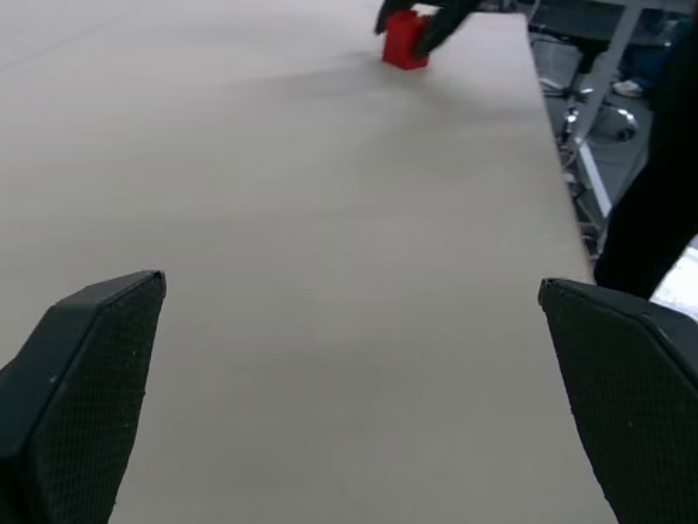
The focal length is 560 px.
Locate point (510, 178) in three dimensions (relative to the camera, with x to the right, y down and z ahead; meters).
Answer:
(0.098, -0.051, 0.345)

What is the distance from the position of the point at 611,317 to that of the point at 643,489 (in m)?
0.023

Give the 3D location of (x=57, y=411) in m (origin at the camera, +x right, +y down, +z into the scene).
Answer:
(-0.032, 0.017, 0.059)

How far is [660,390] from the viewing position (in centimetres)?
7.1

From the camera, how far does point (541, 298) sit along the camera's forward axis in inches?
4.14

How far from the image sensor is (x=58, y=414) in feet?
0.196

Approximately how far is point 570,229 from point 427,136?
0.121 meters

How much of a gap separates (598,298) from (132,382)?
0.072 meters

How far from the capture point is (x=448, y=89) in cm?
46.0

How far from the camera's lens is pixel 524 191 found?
0.333m

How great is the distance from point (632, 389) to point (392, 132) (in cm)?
32.1

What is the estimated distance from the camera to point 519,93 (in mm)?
468

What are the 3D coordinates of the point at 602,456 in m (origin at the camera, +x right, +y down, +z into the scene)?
(0.036, 0.028, 0.082)

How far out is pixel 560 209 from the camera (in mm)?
322

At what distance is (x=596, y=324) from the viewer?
0.280 ft

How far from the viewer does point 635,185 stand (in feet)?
3.073
